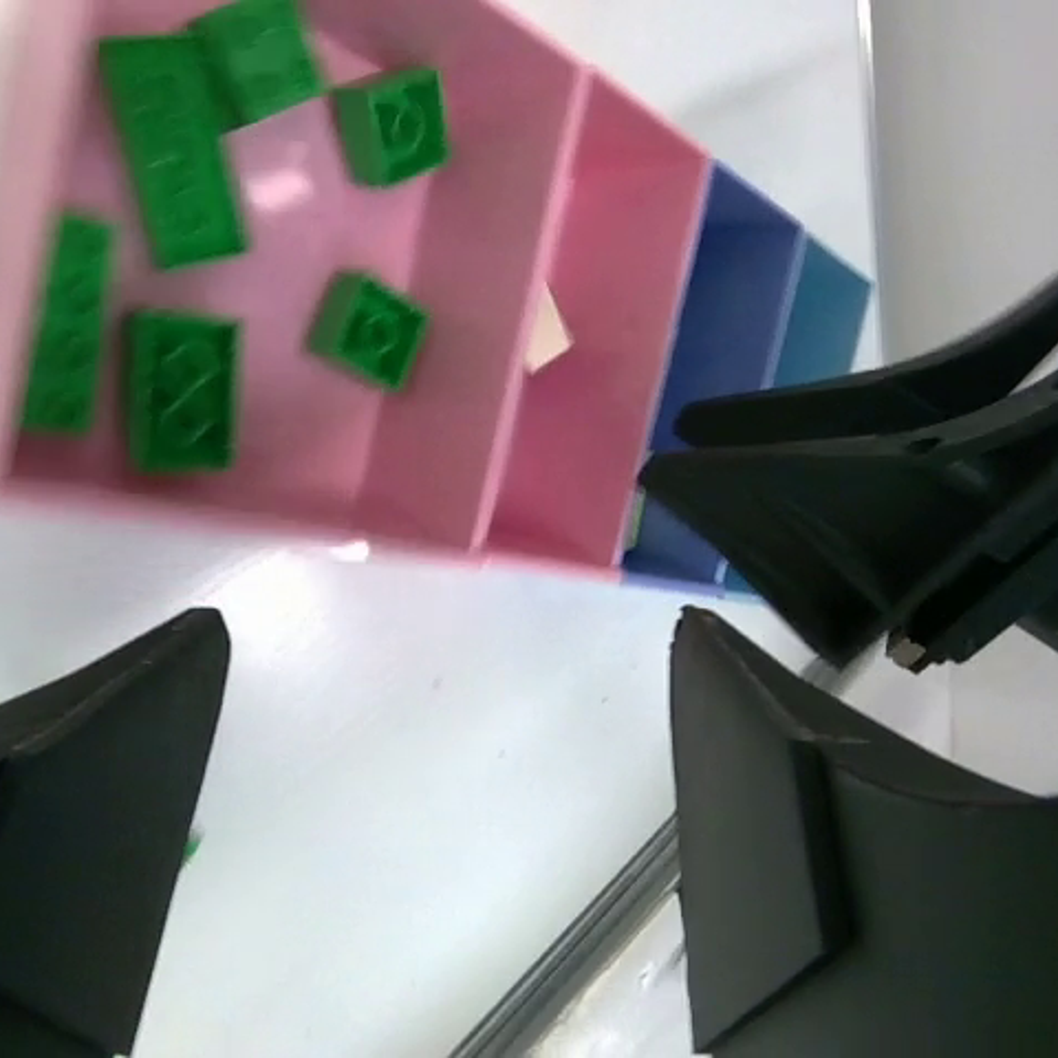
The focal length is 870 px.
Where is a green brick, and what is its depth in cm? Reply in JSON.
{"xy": [155, 76], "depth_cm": 24.2}
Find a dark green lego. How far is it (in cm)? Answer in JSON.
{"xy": [371, 329], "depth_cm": 30.2}
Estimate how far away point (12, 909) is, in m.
0.08
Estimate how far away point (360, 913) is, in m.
0.38
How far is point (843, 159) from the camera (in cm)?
52.1
